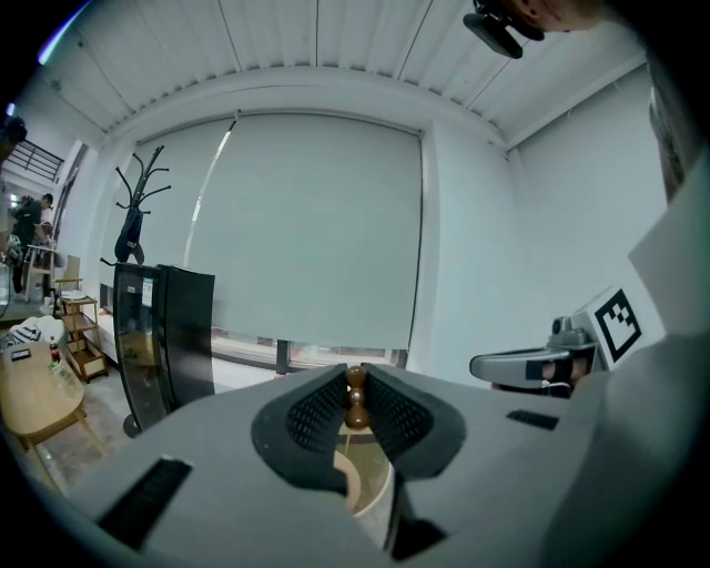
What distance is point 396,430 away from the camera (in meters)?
0.065

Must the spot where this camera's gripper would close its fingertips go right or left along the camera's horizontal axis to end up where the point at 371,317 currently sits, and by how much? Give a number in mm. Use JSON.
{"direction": "right", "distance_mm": 100}

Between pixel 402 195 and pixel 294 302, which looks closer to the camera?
pixel 294 302

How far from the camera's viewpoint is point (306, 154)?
3.594 feet

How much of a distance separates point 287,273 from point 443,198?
1.184 metres

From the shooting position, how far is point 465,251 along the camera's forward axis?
3.375 ft

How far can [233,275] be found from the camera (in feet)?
3.286

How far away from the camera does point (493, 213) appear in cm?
109.6

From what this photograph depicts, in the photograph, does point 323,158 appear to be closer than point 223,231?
No

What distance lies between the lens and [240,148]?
101.6 centimetres

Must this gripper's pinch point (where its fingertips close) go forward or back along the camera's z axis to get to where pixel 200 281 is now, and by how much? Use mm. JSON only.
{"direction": "forward", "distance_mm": 560}

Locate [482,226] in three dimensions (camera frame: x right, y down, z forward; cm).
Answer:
(96.6, -43.5, 106.6)

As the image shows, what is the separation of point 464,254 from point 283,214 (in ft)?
4.188

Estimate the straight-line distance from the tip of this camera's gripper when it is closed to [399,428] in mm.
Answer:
51

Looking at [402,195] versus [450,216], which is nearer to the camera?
[450,216]

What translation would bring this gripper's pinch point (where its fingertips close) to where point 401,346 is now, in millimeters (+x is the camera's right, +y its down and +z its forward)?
(323, 403, 1039)

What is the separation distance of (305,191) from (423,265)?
3.294 feet

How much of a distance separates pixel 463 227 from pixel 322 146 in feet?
4.093

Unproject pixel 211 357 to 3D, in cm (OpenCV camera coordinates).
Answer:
(-86.1, 44.4, 77.4)

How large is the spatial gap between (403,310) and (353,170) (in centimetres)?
111.8

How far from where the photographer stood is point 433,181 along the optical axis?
3.580 feet

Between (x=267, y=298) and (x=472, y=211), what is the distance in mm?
1593

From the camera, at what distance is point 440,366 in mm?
974

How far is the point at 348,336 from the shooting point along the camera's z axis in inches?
43.23

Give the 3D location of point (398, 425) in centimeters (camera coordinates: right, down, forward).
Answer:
(2.1, 6.8, 6.5)
